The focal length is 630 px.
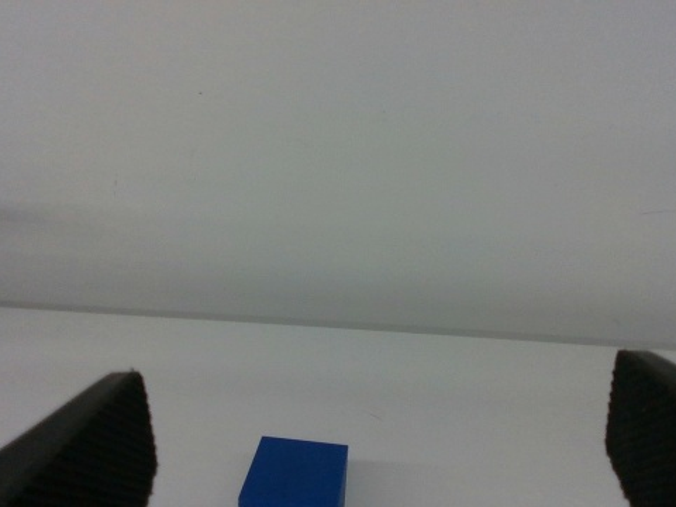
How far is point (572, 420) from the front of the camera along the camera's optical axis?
0.491 metres

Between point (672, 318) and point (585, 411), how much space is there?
0.218 m

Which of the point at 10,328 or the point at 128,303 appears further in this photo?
the point at 128,303

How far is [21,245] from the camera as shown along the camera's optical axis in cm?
63.9

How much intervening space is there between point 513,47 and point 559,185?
5.39 inches

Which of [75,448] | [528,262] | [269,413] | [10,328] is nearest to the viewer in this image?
[75,448]

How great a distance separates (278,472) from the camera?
14.57 inches

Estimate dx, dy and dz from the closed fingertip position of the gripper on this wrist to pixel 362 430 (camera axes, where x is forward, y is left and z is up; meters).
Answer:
(0.346, -0.009, -0.097)

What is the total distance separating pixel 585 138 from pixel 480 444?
30.3cm

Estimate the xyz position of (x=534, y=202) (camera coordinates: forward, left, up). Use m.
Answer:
(0.609, -0.189, 0.049)

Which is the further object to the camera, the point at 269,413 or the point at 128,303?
the point at 128,303

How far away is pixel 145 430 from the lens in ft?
0.389

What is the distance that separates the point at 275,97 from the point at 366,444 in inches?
12.38

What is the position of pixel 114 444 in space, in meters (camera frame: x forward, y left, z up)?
(0.105, 0.037, -0.031)

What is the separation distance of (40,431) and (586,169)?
0.583 m

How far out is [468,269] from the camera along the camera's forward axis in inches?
25.07

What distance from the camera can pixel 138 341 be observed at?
56.8cm

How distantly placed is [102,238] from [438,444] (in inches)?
15.15

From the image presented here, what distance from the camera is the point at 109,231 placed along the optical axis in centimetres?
63.1

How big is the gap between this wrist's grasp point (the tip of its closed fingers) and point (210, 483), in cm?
31.7

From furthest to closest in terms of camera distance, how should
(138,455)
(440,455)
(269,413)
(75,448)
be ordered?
1. (269,413)
2. (440,455)
3. (138,455)
4. (75,448)

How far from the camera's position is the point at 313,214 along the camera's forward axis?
0.620 meters

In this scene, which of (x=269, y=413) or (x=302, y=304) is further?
(x=302, y=304)

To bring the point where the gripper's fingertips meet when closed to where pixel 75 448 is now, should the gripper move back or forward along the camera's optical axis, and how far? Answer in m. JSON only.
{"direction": "back", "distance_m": 0.025}

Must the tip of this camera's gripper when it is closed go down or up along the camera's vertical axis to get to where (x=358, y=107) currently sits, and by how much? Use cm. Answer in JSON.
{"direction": "up", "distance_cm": 16.5}

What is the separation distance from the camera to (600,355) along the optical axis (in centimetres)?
58.9

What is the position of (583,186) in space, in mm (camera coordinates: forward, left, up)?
(603, -234, 64)
